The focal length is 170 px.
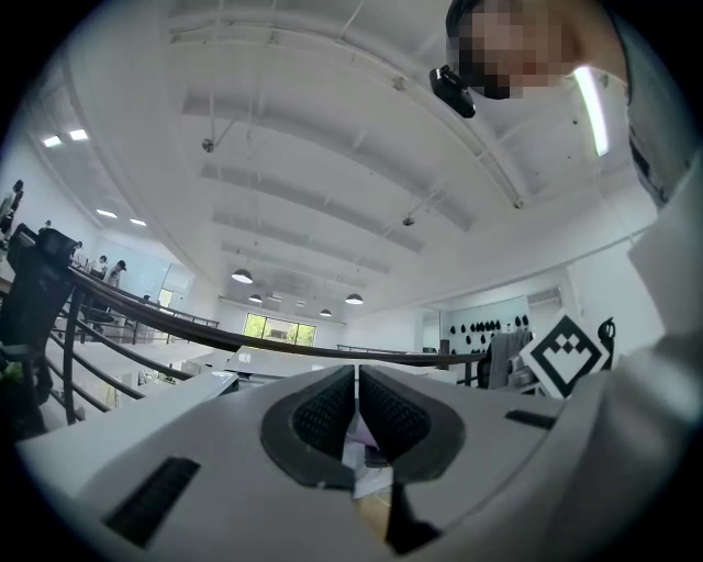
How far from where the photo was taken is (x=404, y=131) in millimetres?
1727

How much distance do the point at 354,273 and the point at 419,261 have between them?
7.427 ft

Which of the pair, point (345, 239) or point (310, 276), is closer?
point (345, 239)

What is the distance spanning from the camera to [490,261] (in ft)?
8.72

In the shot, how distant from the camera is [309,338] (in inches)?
244.61

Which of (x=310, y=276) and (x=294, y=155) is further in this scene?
(x=310, y=276)

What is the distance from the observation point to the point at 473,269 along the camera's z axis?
2.95m

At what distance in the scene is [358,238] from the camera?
4.26 m

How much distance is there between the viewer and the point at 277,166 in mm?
2457

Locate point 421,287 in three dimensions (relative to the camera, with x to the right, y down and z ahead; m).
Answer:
(1.774, 0.169, 4.150)

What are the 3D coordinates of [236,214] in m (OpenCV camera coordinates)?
(-3.034, -1.723, 3.626)

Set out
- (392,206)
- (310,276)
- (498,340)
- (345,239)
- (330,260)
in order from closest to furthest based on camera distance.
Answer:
(498,340) < (392,206) < (345,239) < (330,260) < (310,276)

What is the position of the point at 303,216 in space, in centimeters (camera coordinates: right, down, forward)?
(-116.5, -150.3, 366.1)

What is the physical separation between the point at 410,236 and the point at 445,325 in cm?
317.9

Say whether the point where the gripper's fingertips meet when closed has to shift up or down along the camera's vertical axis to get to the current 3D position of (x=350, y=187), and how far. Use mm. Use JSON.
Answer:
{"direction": "up", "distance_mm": 1794}

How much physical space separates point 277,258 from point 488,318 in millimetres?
6763

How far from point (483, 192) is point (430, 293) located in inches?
98.04

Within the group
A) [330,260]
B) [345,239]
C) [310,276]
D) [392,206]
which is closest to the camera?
[392,206]

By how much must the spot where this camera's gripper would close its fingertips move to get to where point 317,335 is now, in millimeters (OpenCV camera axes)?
(-1405, 2114, 6174)

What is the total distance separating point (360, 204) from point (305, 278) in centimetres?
378.1

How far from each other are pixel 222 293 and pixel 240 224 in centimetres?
313.2

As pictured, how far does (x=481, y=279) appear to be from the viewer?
276.4 centimetres

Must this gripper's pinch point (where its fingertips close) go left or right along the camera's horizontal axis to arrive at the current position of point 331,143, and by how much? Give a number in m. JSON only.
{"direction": "left", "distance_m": 0.324}

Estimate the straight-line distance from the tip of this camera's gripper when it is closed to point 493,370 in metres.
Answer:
1.27

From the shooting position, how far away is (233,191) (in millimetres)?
2904

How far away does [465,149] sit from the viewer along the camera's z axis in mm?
1565

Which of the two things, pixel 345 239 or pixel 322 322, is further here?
pixel 322 322
